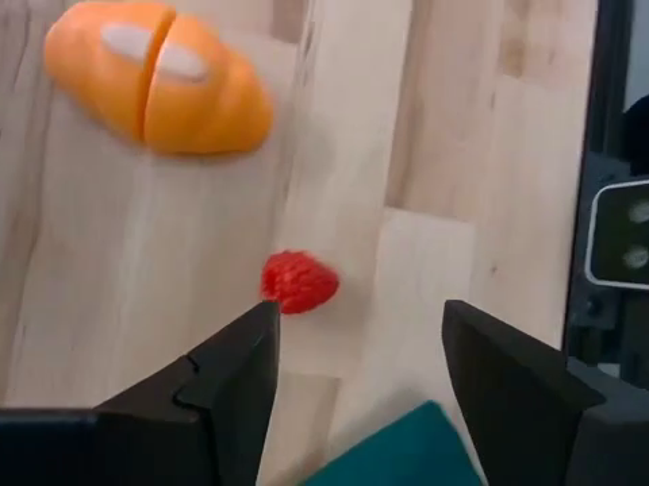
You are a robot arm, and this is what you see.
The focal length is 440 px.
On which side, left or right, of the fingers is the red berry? Left
